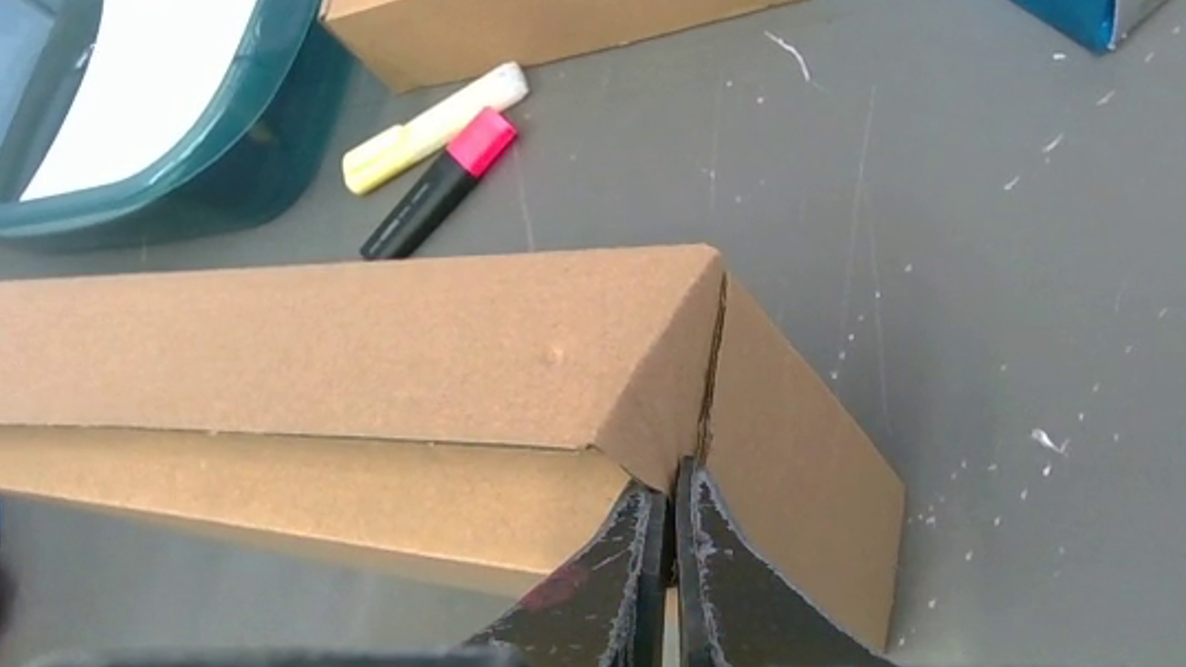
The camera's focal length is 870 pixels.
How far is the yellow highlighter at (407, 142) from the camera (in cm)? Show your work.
True span ~ 11.8 cm
Edge pixels: (345, 180), (522, 73)
Span in pixels = sqrt((522 - 345)**2 + (180 - 73)**2) = 207 px
Distance from the camera = focal length * true span / span in pixels = 870 * 11.8 / 207 = 49.6 cm
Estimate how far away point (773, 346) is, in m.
0.188
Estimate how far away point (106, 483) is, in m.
0.224
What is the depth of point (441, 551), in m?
0.182
